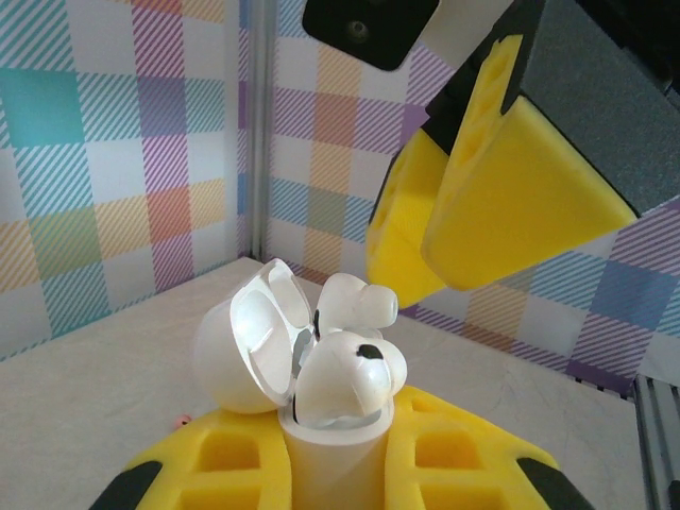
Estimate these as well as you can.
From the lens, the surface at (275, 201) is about 889 millimeters away.
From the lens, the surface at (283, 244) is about 914 millimeters away.
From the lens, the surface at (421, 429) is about 74 millimeters away.
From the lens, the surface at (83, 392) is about 485 millimeters away.
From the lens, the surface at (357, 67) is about 714 millimeters away.
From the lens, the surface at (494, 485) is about 61 millimeters away.
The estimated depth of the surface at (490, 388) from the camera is 564 millimeters.
